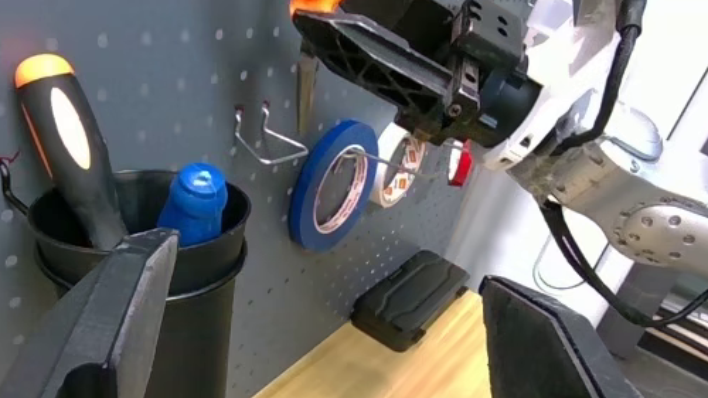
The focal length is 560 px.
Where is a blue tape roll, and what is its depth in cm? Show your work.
Position in the image: (333, 184)
Opposite edges: (307, 250), (361, 123)
Apparent size = sqrt((361 - 307)^2 + (250 - 123)^2) = 138 px
Actual size: about 11.4 cm
Distance from the camera = focal length * actual size / apparent size = 560 * 11.4 / 138 = 46.3 cm
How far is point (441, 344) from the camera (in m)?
0.67
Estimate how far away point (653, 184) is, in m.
0.29
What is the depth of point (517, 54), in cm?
26.9
